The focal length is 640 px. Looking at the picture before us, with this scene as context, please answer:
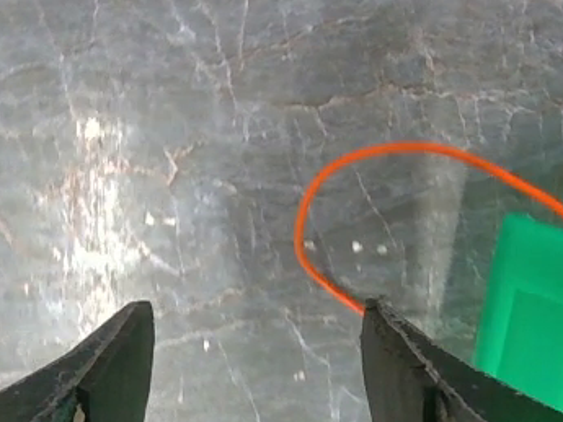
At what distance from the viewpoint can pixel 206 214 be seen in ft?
0.607

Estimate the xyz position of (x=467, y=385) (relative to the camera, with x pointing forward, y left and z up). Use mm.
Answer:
(96, -28, -26)

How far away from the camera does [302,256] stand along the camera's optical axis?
18.5cm

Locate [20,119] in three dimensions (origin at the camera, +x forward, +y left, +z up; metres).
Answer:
(0.181, 0.075, 0.026)

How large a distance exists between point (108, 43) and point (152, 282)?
7.0cm

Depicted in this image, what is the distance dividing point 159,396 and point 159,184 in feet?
0.225

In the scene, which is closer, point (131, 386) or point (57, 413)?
point (57, 413)

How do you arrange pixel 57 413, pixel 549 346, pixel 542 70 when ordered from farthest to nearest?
pixel 542 70
pixel 549 346
pixel 57 413

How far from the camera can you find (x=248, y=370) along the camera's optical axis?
19.6cm

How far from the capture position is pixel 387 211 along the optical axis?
0.597ft

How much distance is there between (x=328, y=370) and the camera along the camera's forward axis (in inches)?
7.65

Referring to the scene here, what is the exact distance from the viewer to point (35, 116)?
0.594 feet

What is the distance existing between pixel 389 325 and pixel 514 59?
0.086 metres

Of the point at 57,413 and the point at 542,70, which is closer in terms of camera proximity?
the point at 57,413

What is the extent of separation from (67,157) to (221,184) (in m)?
0.045

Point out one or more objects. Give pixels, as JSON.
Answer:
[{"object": "orange cable", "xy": [431, 150]}]

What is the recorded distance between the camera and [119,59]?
176 mm

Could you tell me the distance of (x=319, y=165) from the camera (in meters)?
0.180
